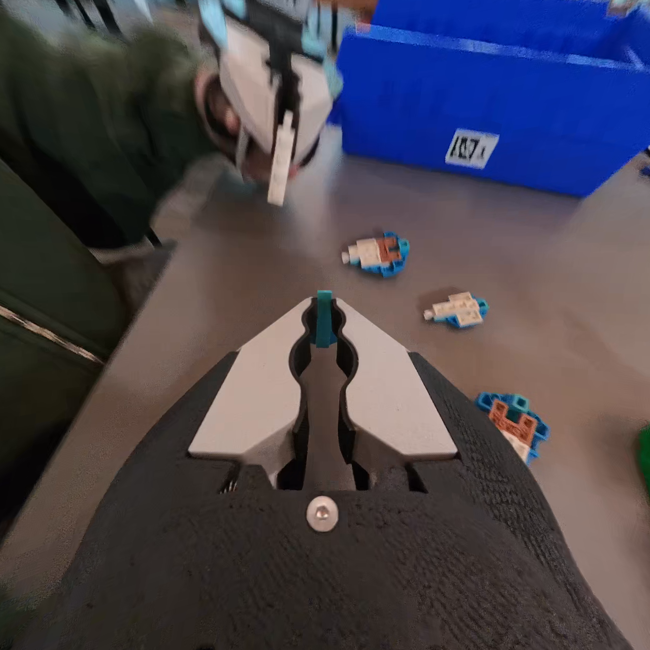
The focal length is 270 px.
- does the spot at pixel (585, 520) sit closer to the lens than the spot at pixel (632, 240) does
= Yes.
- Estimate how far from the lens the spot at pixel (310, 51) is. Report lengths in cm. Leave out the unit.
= 18
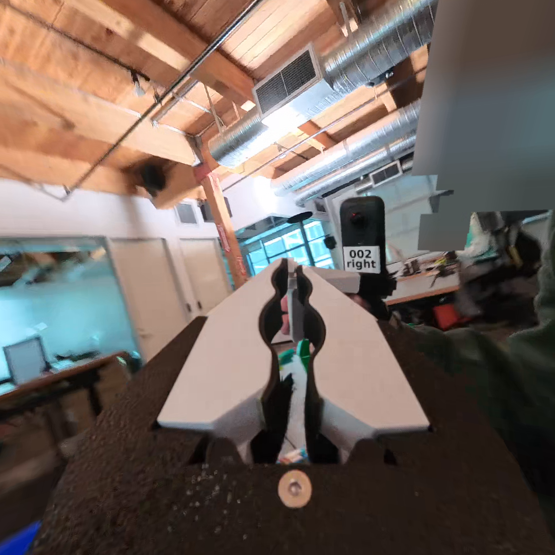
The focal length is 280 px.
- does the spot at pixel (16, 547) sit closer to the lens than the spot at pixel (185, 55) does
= Yes.
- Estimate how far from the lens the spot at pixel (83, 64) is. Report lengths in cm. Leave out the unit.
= 283
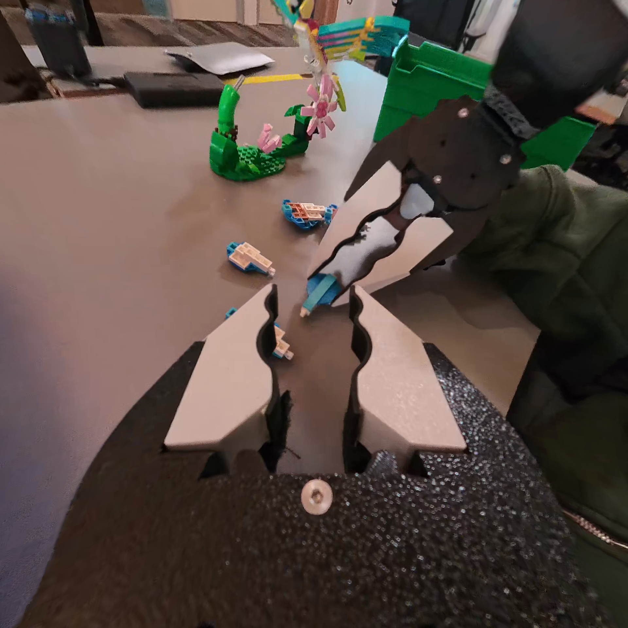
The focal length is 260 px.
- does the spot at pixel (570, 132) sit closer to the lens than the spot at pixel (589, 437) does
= No.
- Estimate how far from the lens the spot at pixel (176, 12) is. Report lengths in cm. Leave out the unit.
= 290
